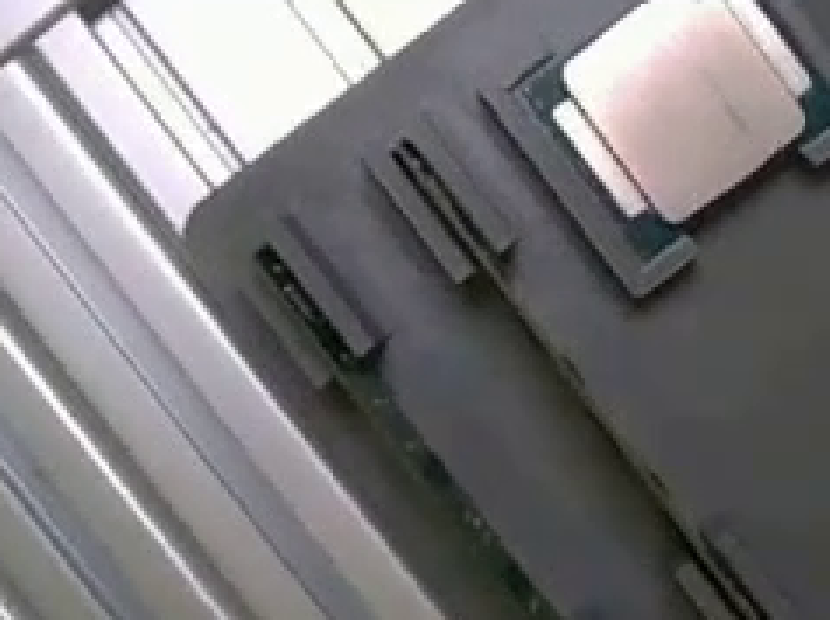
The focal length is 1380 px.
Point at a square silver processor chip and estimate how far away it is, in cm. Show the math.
Pixel: (677, 103)
Edges: (593, 169), (773, 30)
Apparent size = √((773 - 593)² + (169 - 30)²) = 227 px
Real size ≈ 4.8 cm
Distance = focal length × real size / apparent size = 1380 × 4.8 / 227 = 29.2 cm
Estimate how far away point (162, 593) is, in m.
0.32
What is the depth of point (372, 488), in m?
0.32
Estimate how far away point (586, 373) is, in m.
0.31
